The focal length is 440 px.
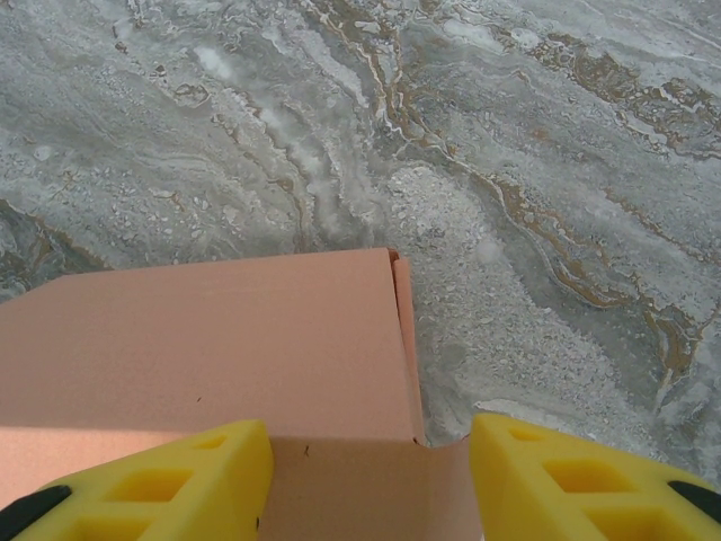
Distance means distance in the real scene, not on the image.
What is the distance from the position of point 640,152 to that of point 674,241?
0.167 ft

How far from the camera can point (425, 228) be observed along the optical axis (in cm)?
22.8

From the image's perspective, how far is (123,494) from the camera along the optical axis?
0.068m

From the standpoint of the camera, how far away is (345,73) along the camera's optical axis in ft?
0.851

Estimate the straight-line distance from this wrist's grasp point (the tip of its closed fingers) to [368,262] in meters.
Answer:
0.087

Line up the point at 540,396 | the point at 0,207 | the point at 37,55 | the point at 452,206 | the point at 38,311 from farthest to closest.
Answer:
1. the point at 37,55
2. the point at 0,207
3. the point at 452,206
4. the point at 540,396
5. the point at 38,311

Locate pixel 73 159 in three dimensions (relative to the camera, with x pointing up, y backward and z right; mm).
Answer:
(66, -257, -170)

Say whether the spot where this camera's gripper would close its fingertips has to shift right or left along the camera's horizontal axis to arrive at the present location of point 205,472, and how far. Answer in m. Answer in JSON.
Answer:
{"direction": "left", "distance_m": 0.026}

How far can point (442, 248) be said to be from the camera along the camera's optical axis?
224 millimetres

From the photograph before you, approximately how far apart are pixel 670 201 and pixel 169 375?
0.242m

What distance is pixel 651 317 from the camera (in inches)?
8.13

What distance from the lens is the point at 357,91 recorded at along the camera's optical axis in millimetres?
255

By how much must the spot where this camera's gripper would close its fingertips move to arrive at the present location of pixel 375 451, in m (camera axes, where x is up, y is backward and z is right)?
(0.000, 0.008, 0.002)

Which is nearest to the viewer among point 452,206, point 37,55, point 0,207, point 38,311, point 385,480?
point 385,480

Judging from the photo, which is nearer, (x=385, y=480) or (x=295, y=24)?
(x=385, y=480)

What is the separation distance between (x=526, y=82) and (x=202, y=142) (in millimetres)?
189

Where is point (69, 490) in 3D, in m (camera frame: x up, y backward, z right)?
(-0.033, -0.065, -0.043)

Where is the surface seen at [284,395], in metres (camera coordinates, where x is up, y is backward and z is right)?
(-0.028, -0.099, -0.017)

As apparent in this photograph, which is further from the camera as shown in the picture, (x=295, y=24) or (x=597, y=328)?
(x=295, y=24)

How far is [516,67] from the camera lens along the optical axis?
252 mm

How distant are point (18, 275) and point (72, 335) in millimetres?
145

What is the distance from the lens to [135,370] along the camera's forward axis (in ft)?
0.366

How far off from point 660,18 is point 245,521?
1.066 feet

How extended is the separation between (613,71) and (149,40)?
282 mm

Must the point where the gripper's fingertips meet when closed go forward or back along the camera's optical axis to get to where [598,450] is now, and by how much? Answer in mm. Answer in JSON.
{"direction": "back", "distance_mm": 20}

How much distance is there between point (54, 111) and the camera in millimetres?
268

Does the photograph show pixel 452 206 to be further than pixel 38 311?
Yes
